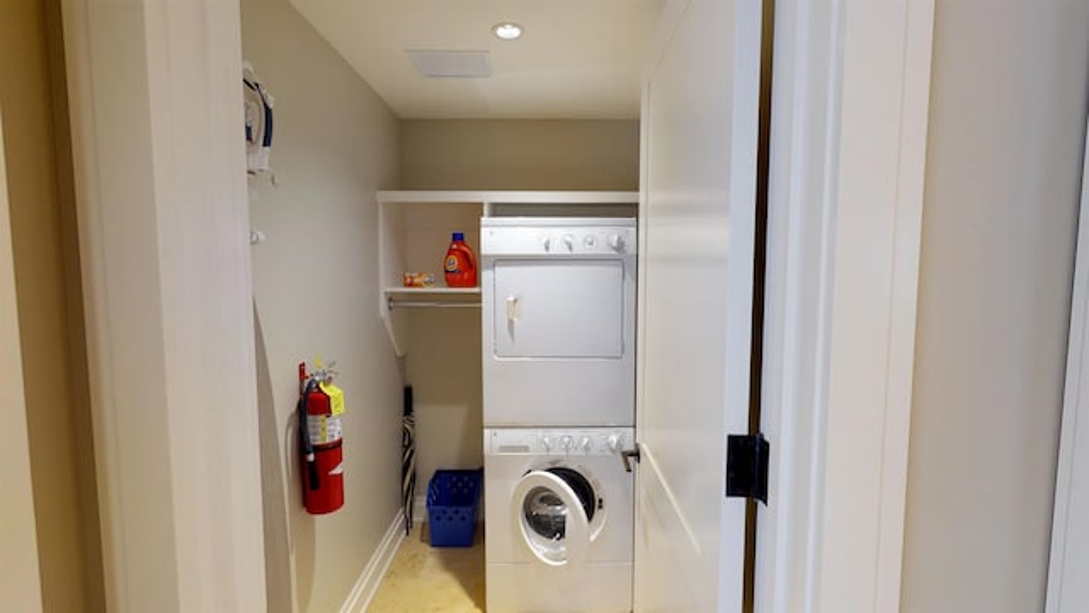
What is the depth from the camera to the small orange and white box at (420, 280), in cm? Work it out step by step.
Edge pixels: (401, 279), (435, 279)
True size across the line of sight ≈ 17.6 cm
Apparent size = 435 - 401 = 34 px
Focal length ≈ 500 px
Distance = focal length × true size / apparent size = 500 × 17.6 / 34 = 258.8 cm
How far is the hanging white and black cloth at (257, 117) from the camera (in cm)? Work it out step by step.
Edge pixels: (248, 63), (253, 174)
True size across the line of sight ≈ 27.7 cm
Apparent size = √((253 - 248)² + (174 - 63)²) = 111 px
Distance = focal length × true size / apparent size = 500 × 27.7 / 111 = 124.8 cm
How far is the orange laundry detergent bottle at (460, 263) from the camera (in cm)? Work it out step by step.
Edge pixels: (460, 231), (460, 288)
True size across the line of sight ≈ 28.3 cm
Apparent size = 288 - 231 = 57 px
Distance = focal length × true size / apparent size = 500 × 28.3 / 57 = 248.2 cm
